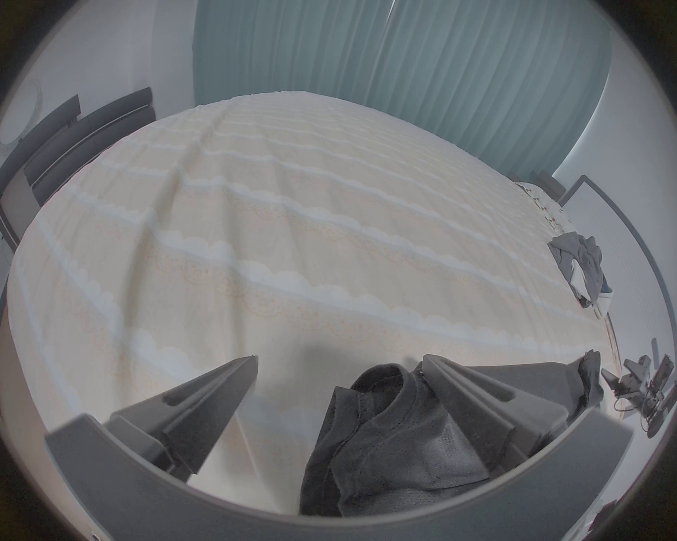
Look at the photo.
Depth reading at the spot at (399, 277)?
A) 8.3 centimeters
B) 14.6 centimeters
B
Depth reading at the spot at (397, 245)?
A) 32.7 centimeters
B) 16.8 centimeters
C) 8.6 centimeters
B
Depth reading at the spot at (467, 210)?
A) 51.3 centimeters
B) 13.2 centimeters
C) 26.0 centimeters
C
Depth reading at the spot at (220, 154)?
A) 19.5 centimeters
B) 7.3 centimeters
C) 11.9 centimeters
A
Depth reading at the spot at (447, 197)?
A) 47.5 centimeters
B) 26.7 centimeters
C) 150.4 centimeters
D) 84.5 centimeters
B
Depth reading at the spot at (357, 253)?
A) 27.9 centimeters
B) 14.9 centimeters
B
